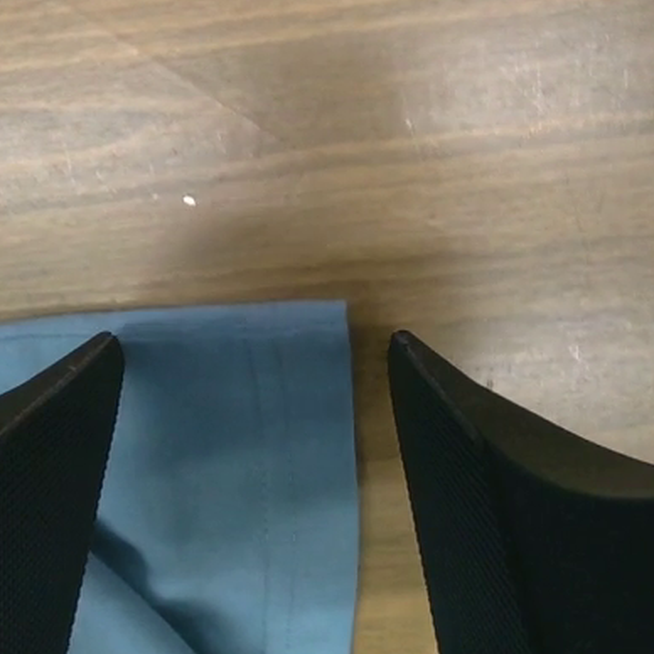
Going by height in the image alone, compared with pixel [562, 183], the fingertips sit lower.
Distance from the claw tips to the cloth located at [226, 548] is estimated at 5.5 centimeters.
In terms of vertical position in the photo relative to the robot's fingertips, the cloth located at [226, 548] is further down.
